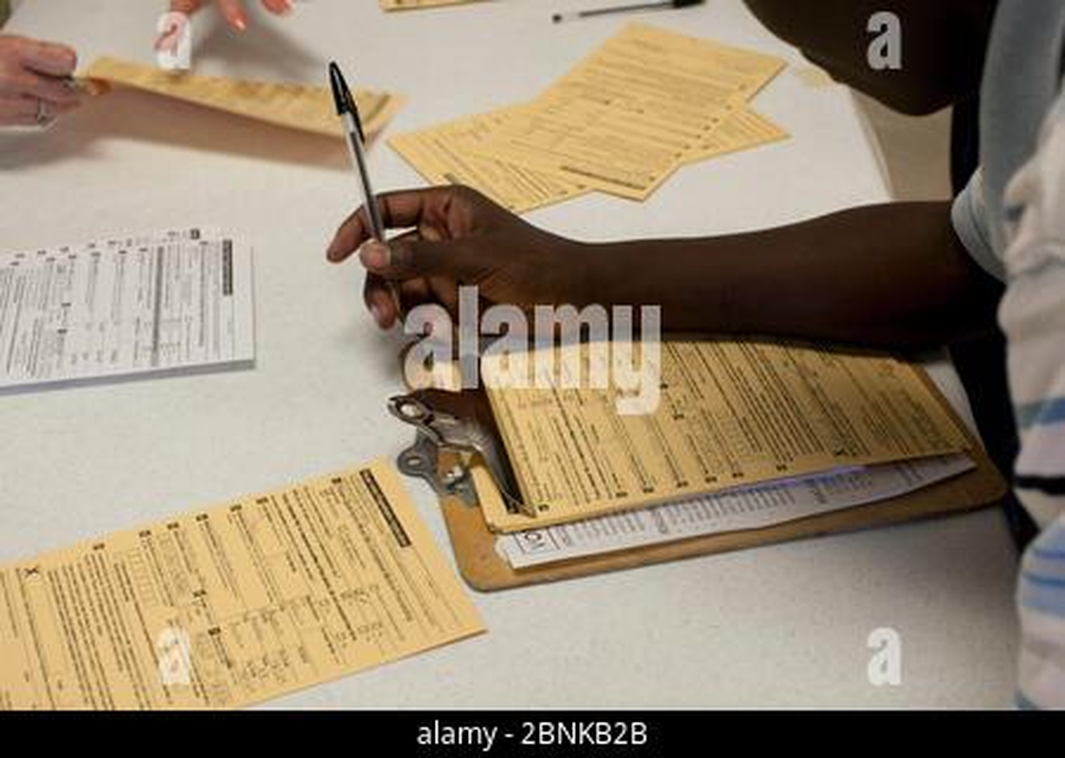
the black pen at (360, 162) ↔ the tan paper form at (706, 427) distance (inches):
9
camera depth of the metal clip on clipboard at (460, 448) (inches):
40
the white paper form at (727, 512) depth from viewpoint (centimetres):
97
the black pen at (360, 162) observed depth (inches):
41
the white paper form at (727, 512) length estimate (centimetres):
24
